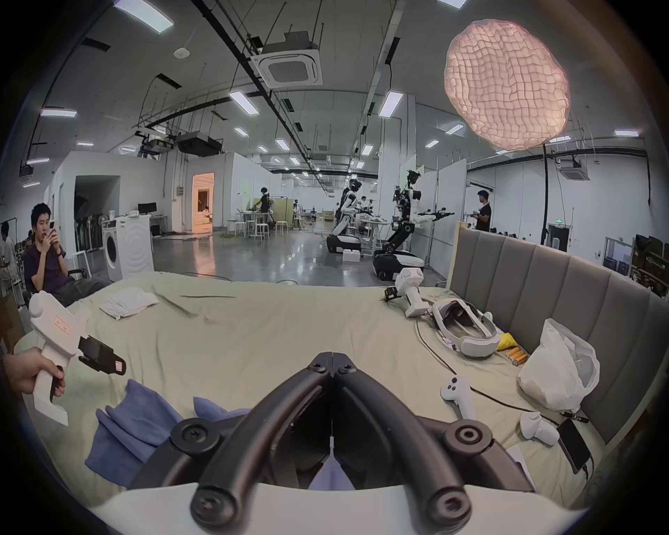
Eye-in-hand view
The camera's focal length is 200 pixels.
Q1. Looking at this photo, what's the depth of the spot at pixel column 180, row 365? Measure in millimetres.
A1. The spot at pixel column 180, row 365 sits about 345 mm away.

Q2. Do you think the spot at pixel column 409, row 324 or the spot at pixel column 275, row 395 is closer to the camera?
A2. The spot at pixel column 275, row 395 is nearer the lens.

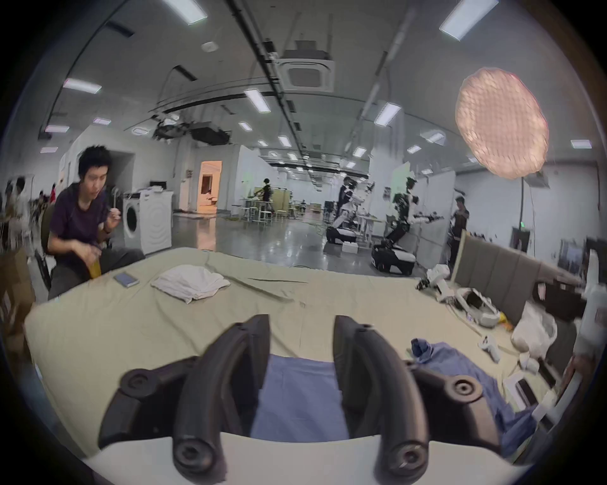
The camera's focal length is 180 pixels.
Q3. Looking at this photo, what's the depth of the spot at pixel column 225, row 377? Measure in millimetres.
A3. The spot at pixel column 225, row 377 sits about 52 mm away.

Q4. Do you think the spot at pixel column 270, row 391 or the spot at pixel column 184, row 112 is closer to the camera?
A4. The spot at pixel column 270, row 391 is nearer the lens.

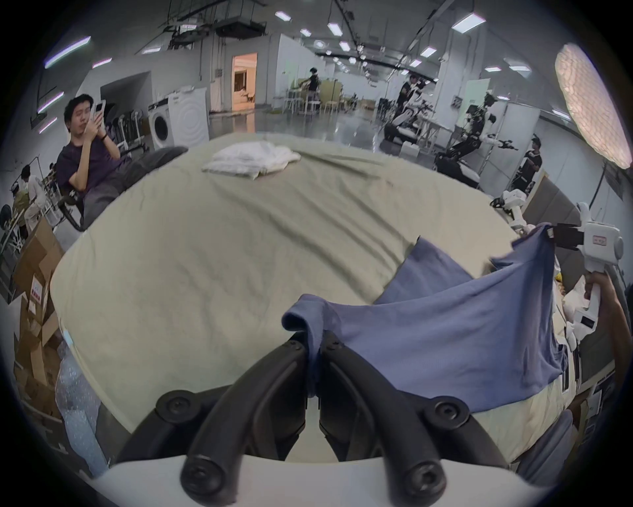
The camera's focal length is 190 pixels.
Q5. Looking at this photo, what's the depth of the spot at pixel column 185, row 118? Measure in millimetres.
A5. The spot at pixel column 185, row 118 sits about 1366 mm away.

Q6. Do you think the spot at pixel column 430, row 121 or the spot at pixel column 467, row 312 is closer to the camera?
A6. The spot at pixel column 467, row 312 is nearer the lens.

